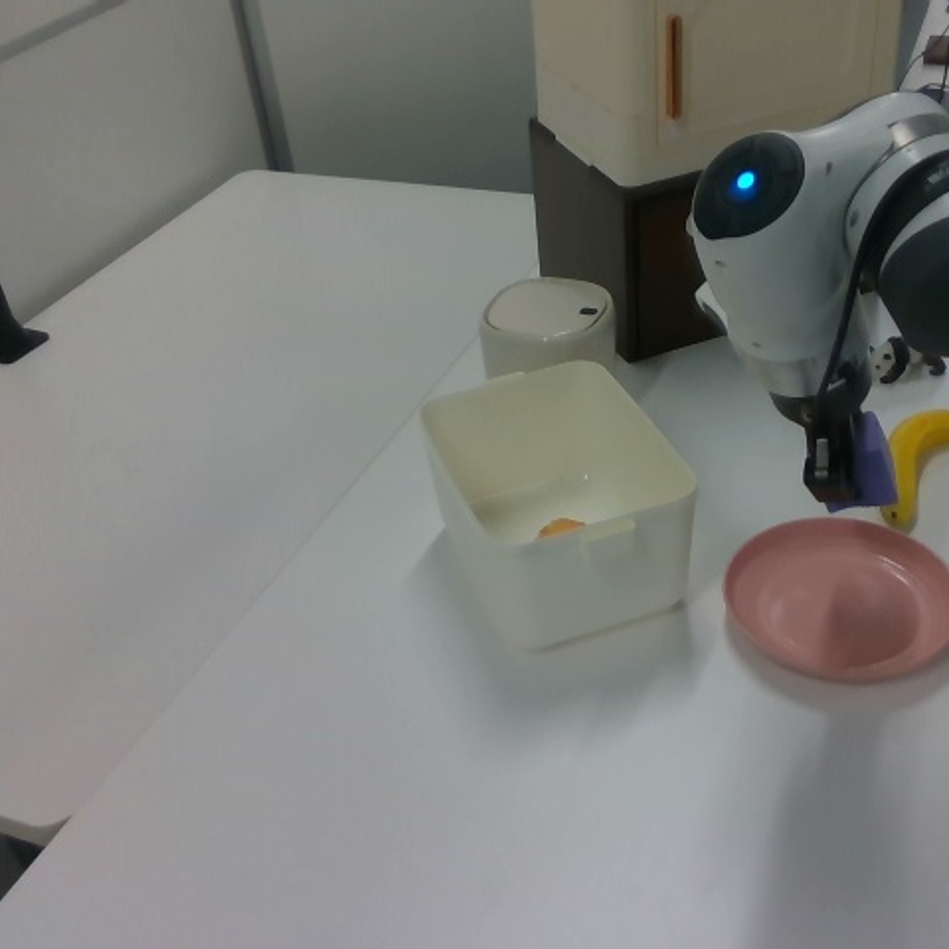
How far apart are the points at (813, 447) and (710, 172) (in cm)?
25.1
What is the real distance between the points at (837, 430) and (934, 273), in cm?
23.2
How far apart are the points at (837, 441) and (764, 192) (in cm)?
25.4
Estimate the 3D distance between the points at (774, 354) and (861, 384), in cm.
10.0
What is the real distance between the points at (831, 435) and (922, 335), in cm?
19.3
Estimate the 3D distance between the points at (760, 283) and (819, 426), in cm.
18.2
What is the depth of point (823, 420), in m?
0.854
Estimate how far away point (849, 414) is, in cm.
85.4
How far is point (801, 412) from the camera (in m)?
0.849
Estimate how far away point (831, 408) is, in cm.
84.2
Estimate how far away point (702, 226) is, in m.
0.705
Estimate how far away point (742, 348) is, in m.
0.797
